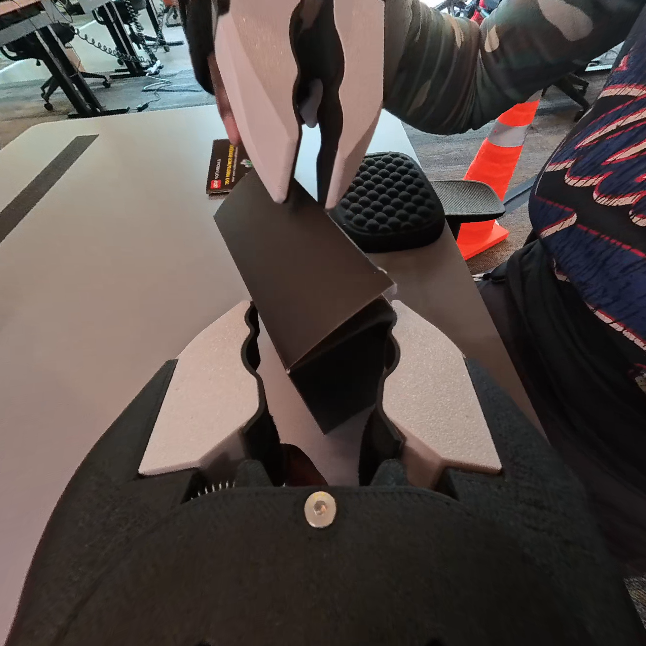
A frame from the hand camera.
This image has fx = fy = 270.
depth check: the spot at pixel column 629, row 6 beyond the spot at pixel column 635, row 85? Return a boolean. True
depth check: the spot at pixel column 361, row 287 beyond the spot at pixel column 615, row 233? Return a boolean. False
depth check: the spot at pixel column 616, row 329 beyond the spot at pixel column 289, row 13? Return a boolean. True
